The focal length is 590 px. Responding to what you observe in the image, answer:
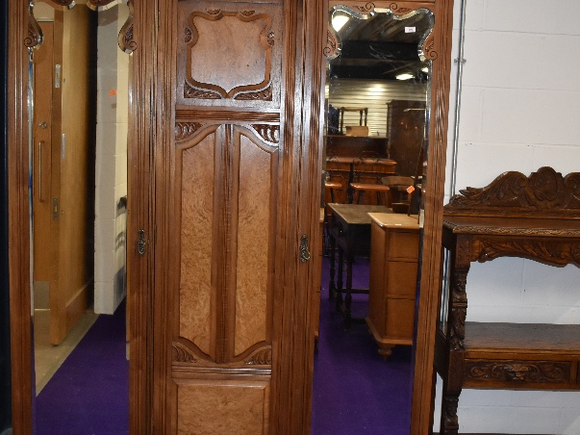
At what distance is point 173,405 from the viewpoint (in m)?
2.18

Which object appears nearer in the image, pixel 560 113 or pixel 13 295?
pixel 13 295

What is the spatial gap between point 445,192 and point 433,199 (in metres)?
0.46

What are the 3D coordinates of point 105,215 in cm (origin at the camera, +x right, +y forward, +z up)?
(-67, 209, 1)

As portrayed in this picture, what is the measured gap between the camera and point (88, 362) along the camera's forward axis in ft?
7.10

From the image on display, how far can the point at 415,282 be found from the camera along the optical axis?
2.20 meters

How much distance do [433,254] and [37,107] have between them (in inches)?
59.2

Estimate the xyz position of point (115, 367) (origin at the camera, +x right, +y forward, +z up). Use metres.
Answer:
(-0.65, 2.16, -0.55)

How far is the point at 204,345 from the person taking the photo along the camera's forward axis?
2.16 metres

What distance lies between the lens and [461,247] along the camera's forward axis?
7.13 ft

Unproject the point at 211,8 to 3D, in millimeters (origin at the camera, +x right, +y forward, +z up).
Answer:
(-275, 2030, 727)

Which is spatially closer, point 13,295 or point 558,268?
point 13,295

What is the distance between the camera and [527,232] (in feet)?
7.16

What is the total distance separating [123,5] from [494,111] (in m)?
1.55

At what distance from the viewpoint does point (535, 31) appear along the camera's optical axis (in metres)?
2.51

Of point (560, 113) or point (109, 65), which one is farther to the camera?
point (560, 113)

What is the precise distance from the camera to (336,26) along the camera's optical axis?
2.06 metres

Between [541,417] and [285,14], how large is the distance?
2.10 metres

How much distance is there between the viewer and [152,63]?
2021mm

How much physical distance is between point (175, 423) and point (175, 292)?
0.51 metres

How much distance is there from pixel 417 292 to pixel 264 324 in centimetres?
57
